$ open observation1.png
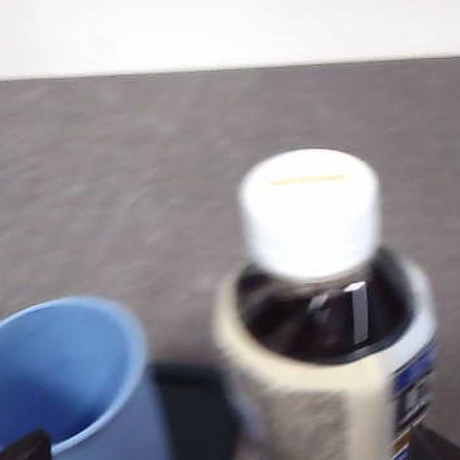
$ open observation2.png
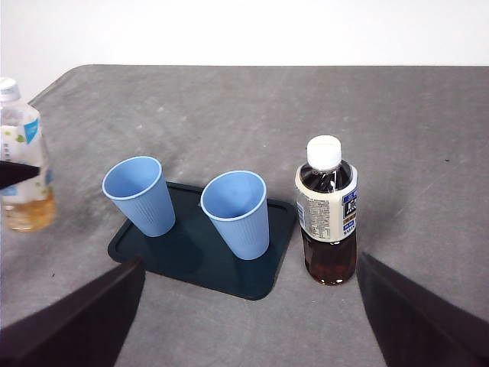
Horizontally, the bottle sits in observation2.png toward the right.
